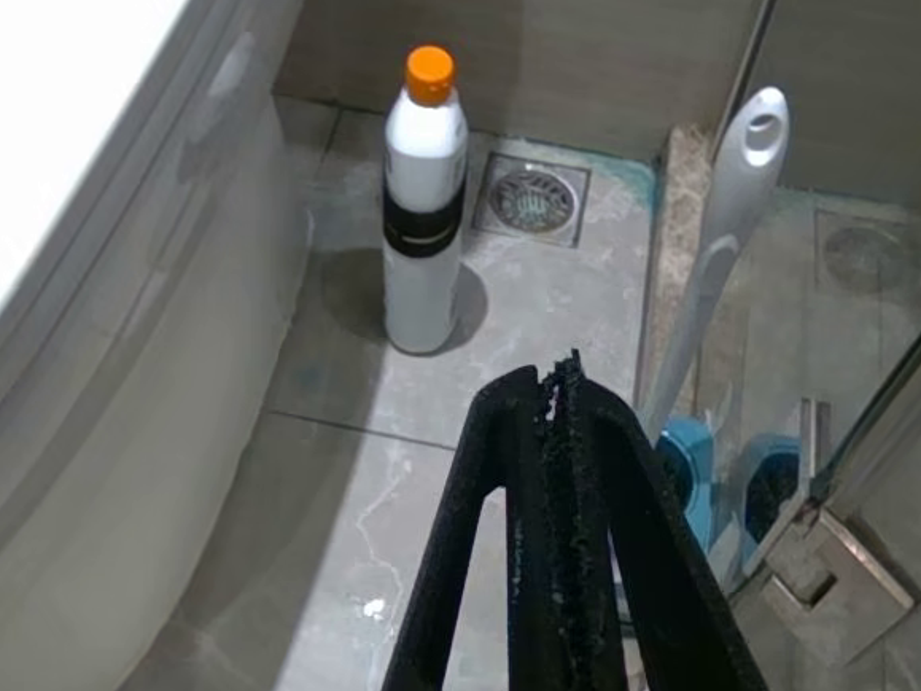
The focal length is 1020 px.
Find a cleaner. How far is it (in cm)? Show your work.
Position in the image: (422, 204)
Edge pixels: (383, 197), (464, 200)
Size in the image = √((464 − 383)² + (200 − 197)²) = 81 px
True size ≈ 5.8 cm
Distance = focal length × true size / size in the image = 1020 × 5.8 / 81 = 73.0 cm
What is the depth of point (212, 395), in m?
0.784
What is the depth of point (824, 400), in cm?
46.6
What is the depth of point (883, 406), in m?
0.383
